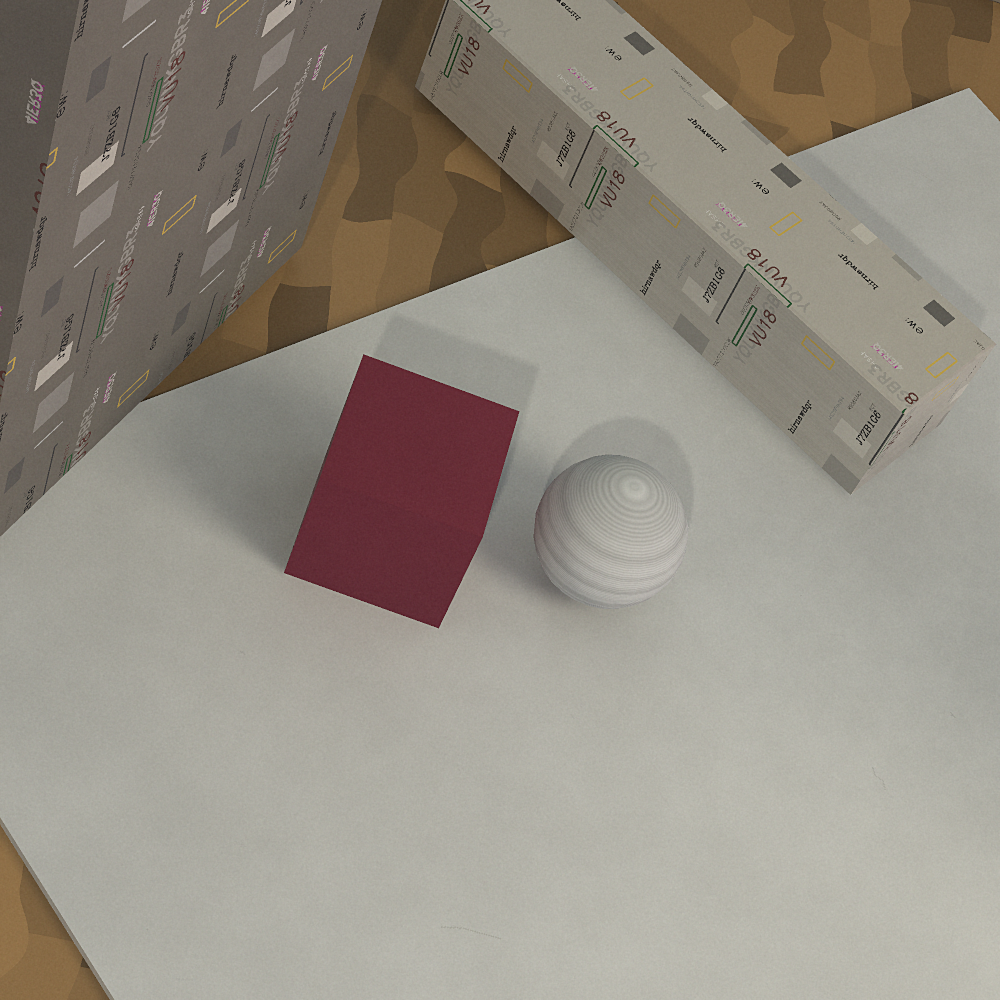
**Question:** What's the camera depth reading for the cube at 403,492? Answer in a sentence.
**Answer:** The camera is separated from the cube at 403,492 by 64.8 centimeters.

**Question:** Give me the depth of the box at 707,225. Answer in a sentence.
**Answer:** The box at 707,225 is at a depth of 74.0 centimeters.

**Question:** Please report the distance between the lens and the surface at 572,85. Answer in a sentence.
**Answer:** The surface at 572,85 lies at roughly 75.9 centimeters from the camera.

**Question:** Tell me the distance from the camera to the ball at 610,531. Answer in a sentence.
**Answer:** From the viewpoint of this photo, the ball at 610,531 is 66.8 centimeters away.

